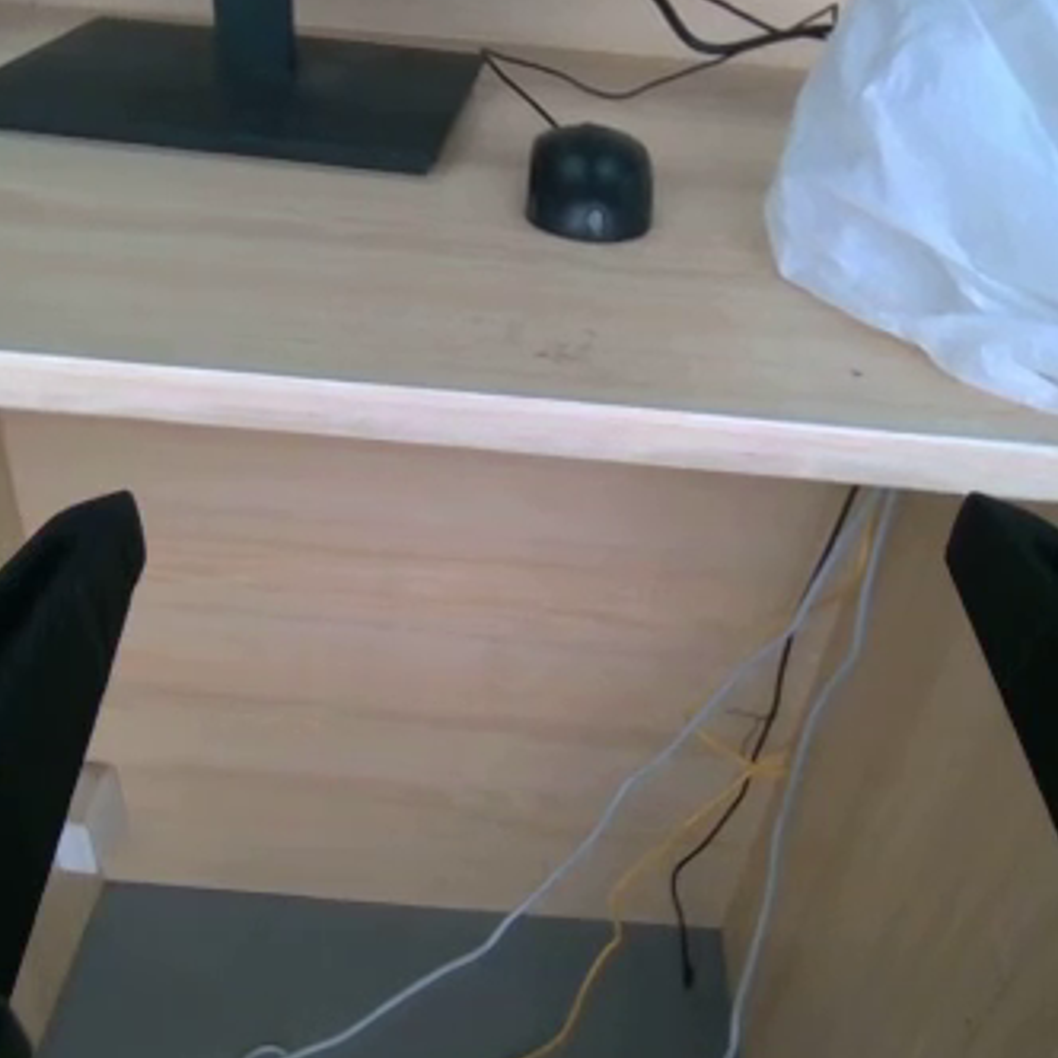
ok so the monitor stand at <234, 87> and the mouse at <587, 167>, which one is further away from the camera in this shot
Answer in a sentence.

From the camera's viewpoint, the farther of the monitor stand at <234, 87> and the mouse at <587, 167> is the monitor stand.

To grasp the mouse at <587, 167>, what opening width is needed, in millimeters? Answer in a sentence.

Width-wise, the mouse at <587, 167> comes in at 47 mm.

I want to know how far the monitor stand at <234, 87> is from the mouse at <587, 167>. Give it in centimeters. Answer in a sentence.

The 3D distance between the monitor stand at <234, 87> and the mouse at <587, 167> comes to 19.6 cm.

